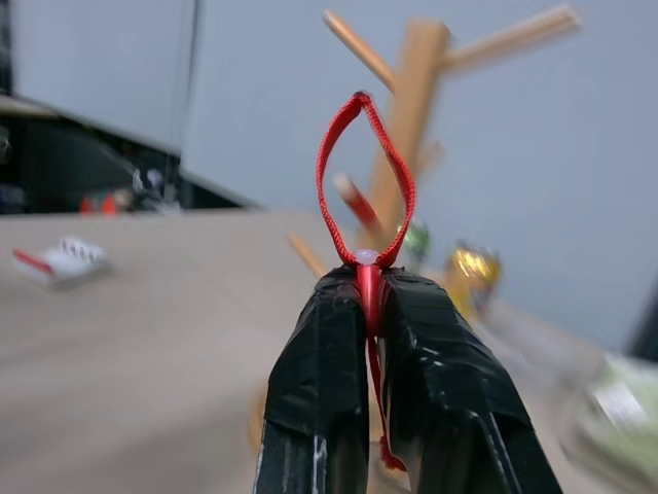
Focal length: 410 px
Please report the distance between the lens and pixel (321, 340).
About 2.5 in.
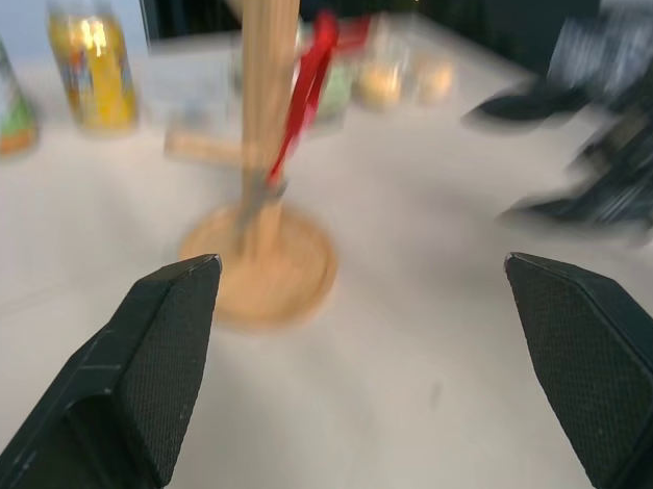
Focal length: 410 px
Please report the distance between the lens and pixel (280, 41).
About 8.0 in.
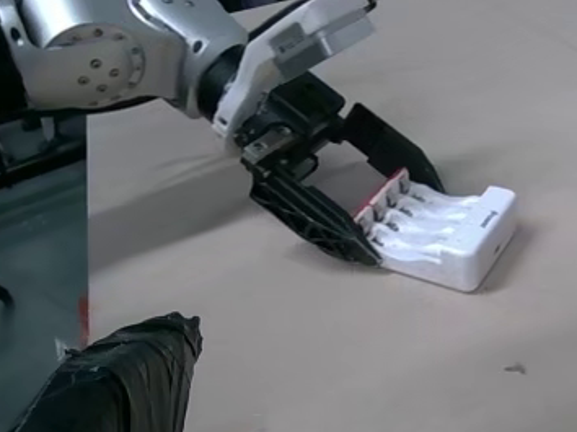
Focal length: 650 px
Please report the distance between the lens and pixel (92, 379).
About 2.8 in.
